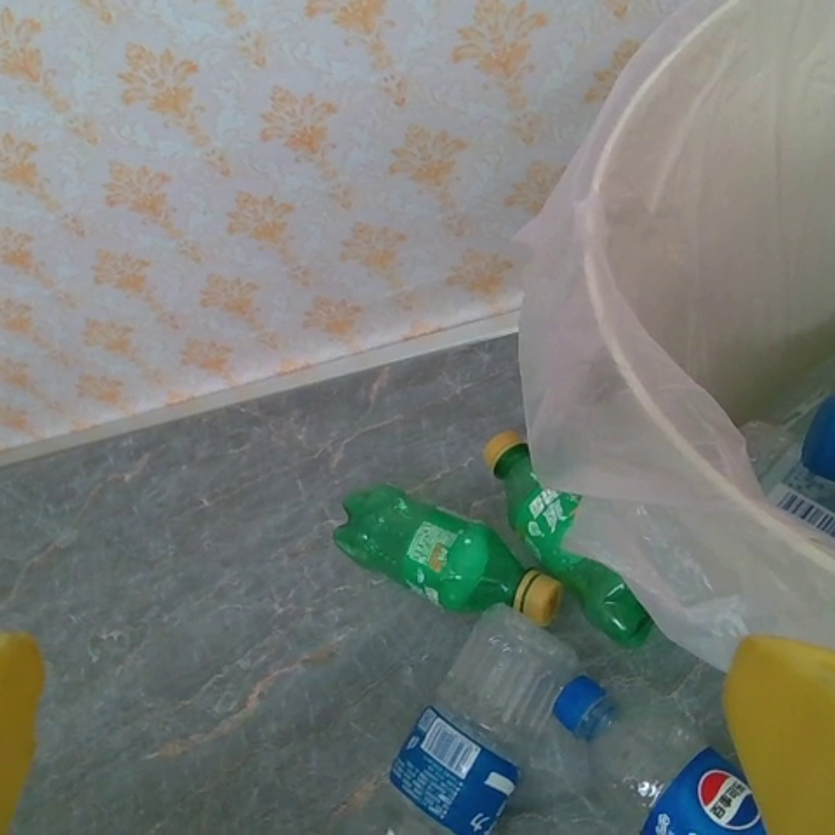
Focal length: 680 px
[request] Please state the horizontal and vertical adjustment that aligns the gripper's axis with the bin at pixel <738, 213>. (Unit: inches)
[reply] right by 6.0, up by 0.9
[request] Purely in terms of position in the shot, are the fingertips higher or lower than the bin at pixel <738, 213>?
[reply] lower
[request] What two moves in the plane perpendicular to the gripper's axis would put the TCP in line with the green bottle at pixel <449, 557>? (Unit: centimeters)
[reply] right by 4.1, down by 20.0
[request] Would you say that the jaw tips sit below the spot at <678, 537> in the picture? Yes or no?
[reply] yes
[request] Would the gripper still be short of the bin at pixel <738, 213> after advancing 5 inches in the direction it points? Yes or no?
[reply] yes
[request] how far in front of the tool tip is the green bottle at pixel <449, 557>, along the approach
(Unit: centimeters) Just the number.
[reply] 28.0
